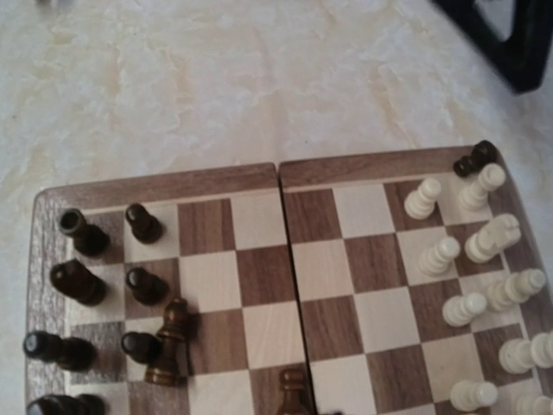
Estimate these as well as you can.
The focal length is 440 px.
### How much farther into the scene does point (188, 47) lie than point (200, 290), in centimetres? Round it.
Taking point (200, 290) as the reference, point (188, 47) is farther away by 10 centimeters.

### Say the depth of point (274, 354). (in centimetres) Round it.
Point (274, 354) appears at a camera distance of 21 centimeters.

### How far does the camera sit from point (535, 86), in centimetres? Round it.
The camera is separated from point (535, 86) by 21 centimeters.

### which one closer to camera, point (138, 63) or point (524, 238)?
Of point (524, 238) and point (138, 63), the one nearer the lens is point (524, 238).

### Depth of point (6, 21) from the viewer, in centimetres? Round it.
The camera is separated from point (6, 21) by 34 centimeters.

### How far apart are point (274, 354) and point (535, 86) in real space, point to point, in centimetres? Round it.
The real-world distance between point (274, 354) and point (535, 86) is approximately 19 centimeters.

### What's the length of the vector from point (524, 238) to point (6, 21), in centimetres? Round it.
Measured in 3D, the distance from point (524, 238) to point (6, 21) is 44 centimeters.

